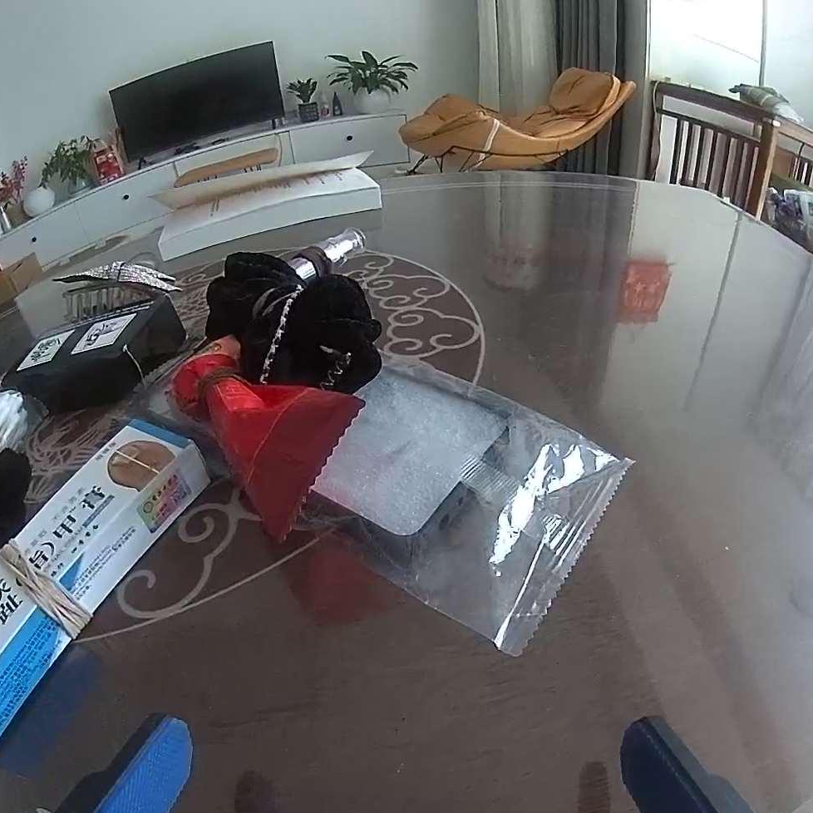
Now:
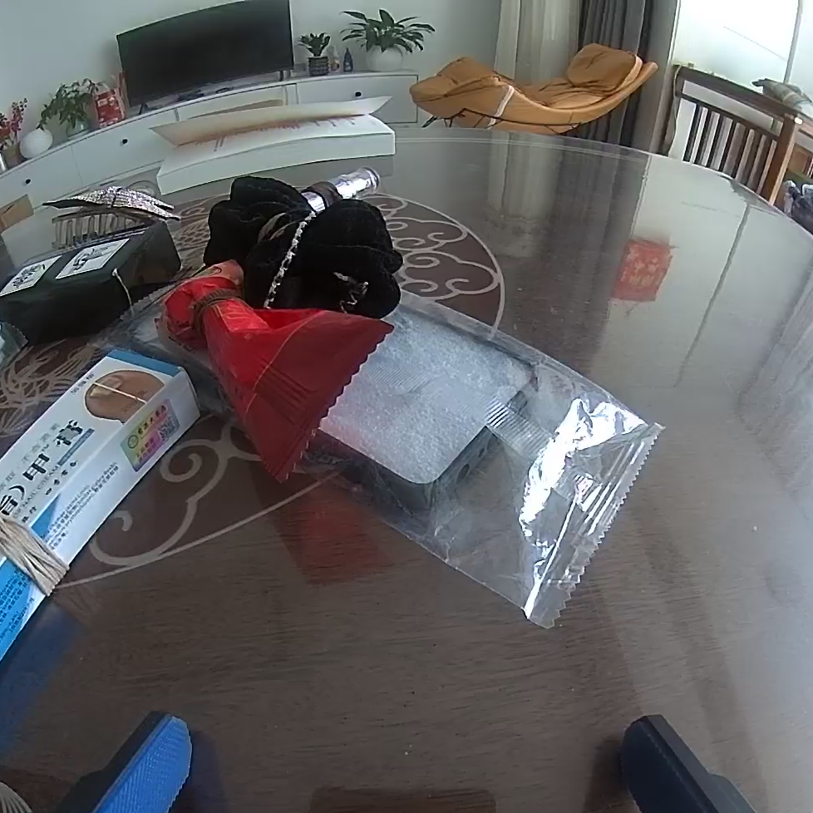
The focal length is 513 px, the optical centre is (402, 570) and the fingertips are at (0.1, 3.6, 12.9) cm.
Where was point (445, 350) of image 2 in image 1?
[427, 408]
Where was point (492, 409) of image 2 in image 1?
[466, 462]
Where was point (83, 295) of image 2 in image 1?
[98, 369]
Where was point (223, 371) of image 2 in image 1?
[226, 444]
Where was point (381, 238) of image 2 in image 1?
[361, 310]
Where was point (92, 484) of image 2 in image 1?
[112, 544]
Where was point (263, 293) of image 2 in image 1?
[258, 368]
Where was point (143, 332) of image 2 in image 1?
[155, 404]
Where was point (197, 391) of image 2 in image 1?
[206, 459]
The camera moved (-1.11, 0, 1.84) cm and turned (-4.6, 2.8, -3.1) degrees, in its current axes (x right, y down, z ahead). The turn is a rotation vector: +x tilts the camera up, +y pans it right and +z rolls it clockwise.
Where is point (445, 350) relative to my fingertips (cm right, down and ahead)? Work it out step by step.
Same point in image 1: (427, 408)
Lens distortion: small
Corrected for the turn = (427, 408) rotated by (4.6, -2.8, 3.1) degrees = (412, 363)
Disparity in x = 412 − 445 = -33 px
Pixels from centre = 412 − 402 = 10 px
Depth = (focal length × move right − pixels from centre × move ahead) / disparity = (513 × (-1.11) − 10 × 1.84) / (-33) = (-569.43 − 18.4) / (-33) = -587.83 / (-33) = 17.8 cm
Right of the camera ≈ 1.6 cm
Down from the camera ≈ -8.2 cm
Offset = (right, down, depth) − fingertips = (1.6, -8.2, 17.8) − (0.1, 3.6, 12.9) = (1.5, -11.8, 4.9) cm
Between the fingers? no
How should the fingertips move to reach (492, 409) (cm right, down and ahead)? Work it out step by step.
Same point in image 1: (466, 462)
Lens distortion: small
Corrected for the turn = (466, 462) rotated by (4.6, -2.8, 3.1) degrees = (449, 422)
Disparity in x = 449 − 492 = -43 px
Pixels from centre = 449 − 402 = 47 px
Depth = (focal length × move right − pixels from centre × move ahead) / disparity = (513 × (-1.11) − 47 × 1.84) / (-43) = (-569.43 − 86.48) / (-43) = -655.91 / (-43) = 15.3 cm
Right of the camera ≈ 2.8 cm
Down from the camera ≈ -5.0 cm
Offset = (right, down, depth) − fingertips = (2.8, -5.0, 15.3) − (0.1, 3.6, 12.9) = (2.7, -8.6, 2.4) cm
Between the fingers? no
